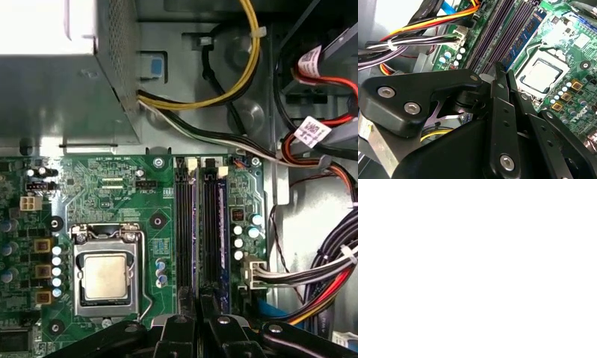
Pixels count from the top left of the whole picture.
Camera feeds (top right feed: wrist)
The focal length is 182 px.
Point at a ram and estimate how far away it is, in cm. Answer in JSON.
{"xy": [524, 39], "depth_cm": 16.1}
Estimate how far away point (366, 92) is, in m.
0.069
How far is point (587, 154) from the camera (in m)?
0.098
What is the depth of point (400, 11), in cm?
20.8
